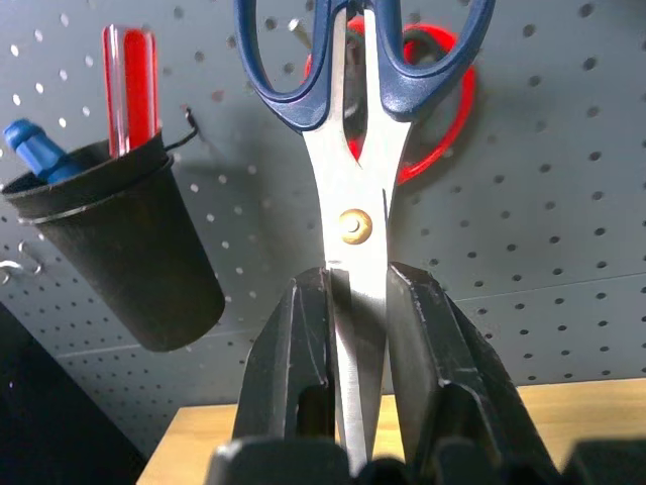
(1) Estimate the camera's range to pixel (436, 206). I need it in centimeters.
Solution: Estimated at 25.1 centimeters.
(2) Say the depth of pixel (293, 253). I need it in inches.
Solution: 11.7 inches or so.
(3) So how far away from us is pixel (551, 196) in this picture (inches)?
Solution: The camera is 9.1 inches from pixel (551, 196).
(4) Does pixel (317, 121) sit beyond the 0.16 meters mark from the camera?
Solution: no
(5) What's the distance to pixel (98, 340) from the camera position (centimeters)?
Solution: Somewhere near 42.0 centimeters.
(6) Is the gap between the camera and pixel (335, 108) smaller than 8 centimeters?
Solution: no
